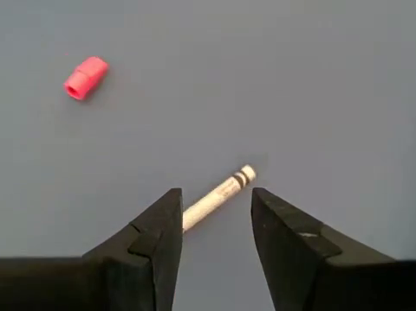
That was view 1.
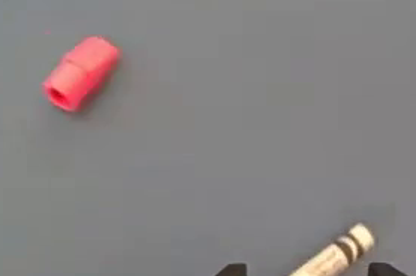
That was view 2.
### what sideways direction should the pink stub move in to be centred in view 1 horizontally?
right

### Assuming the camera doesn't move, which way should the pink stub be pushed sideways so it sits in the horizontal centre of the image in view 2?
right

